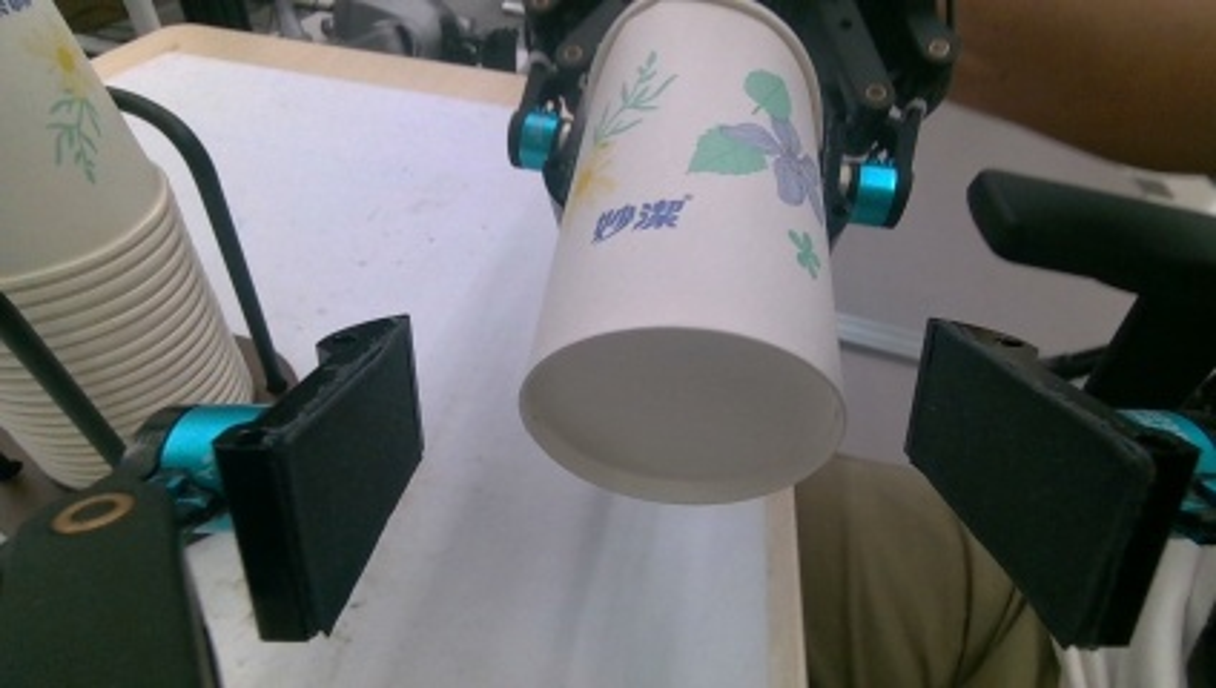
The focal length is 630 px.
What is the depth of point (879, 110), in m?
0.155
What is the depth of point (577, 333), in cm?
9.0
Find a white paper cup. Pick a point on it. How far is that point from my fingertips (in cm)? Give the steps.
Where the fingertips would meet: pixel (661, 385), depth ≈ 11.4 cm
White paper cup: pixel (681, 402), depth ≈ 9.7 cm
Forward = object depth − fingertip depth = 9.7 − 11.4 = -1.7 cm
Right of the fingertips ≈ 0.2 cm
Down from the fingertips ≈ 0.2 cm
Distance = √(forward² + right² + down²) = √((-1.7)² + 0.2² + 0.2²) = 1.7 cm
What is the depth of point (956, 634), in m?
0.314
